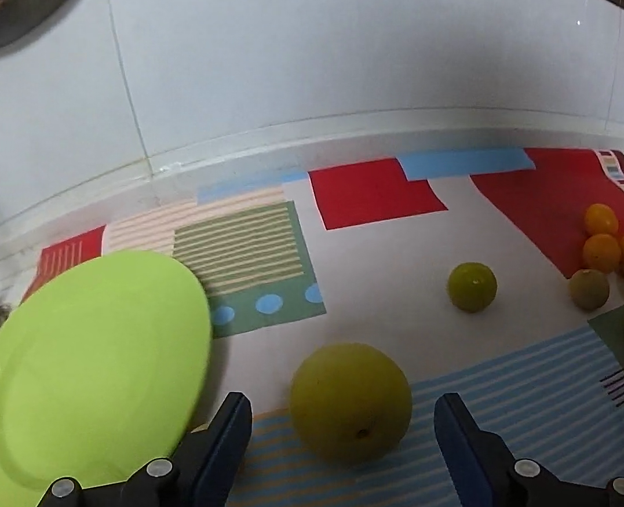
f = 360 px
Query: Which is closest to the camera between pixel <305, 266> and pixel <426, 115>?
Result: Pixel <305, 266> is nearer the lens.
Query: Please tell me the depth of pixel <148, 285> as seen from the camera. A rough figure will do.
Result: Pixel <148, 285> sits about 23 cm away.
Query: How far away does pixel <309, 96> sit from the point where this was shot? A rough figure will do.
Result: Its depth is about 32 cm.
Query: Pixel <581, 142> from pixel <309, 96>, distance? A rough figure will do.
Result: roughly 36 cm
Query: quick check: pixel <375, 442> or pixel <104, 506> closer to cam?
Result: Pixel <104, 506>.
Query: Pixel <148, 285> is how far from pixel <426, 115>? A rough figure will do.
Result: Around 30 cm, point to point.
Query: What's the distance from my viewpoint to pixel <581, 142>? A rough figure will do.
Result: Pixel <581, 142> sits about 36 cm away.
